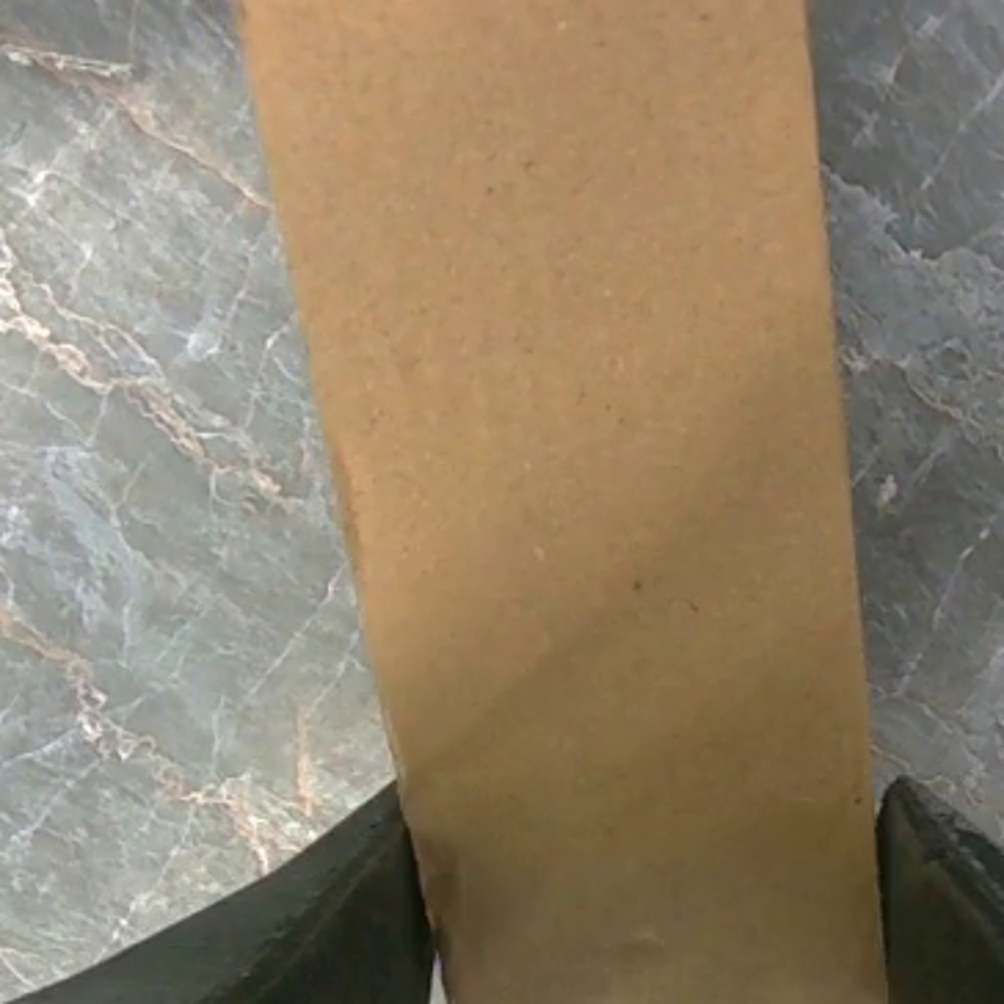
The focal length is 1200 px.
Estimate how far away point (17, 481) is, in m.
0.20
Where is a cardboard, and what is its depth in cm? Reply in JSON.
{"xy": [541, 153], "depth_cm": 10.8}
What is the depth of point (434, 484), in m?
0.12
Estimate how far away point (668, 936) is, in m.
0.13
